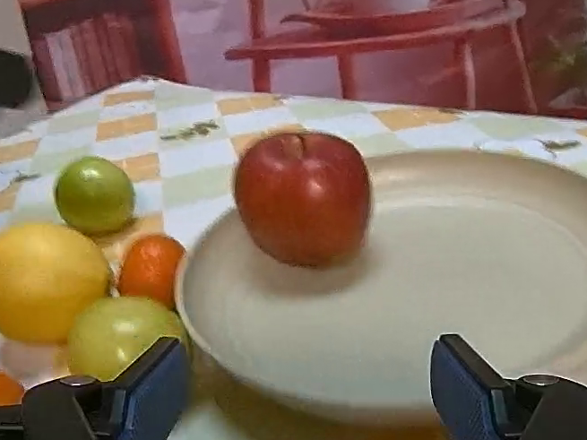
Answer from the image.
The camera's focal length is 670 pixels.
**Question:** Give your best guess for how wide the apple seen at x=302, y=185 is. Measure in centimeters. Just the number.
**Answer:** 6.0

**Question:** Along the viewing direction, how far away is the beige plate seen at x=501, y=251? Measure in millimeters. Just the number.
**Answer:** 297

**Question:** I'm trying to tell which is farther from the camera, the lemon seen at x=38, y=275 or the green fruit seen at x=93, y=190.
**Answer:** green fruit

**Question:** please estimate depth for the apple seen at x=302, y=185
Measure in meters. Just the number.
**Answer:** 0.284

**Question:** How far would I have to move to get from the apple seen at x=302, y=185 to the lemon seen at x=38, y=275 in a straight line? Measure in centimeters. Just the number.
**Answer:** 12.0

